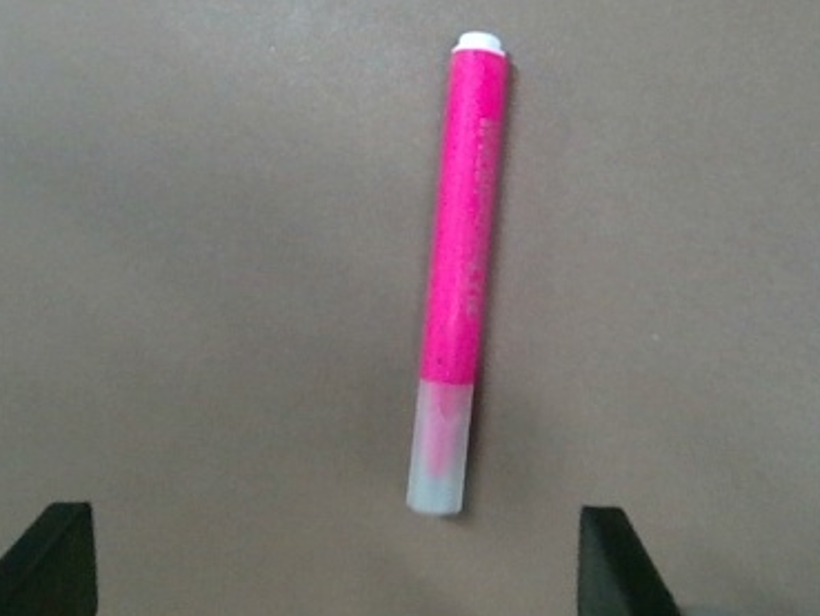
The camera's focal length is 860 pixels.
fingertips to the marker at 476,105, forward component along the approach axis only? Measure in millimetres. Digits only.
83

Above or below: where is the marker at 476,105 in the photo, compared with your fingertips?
above

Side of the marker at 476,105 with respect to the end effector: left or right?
right

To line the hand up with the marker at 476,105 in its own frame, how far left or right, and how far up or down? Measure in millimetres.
right: 34, up: 91

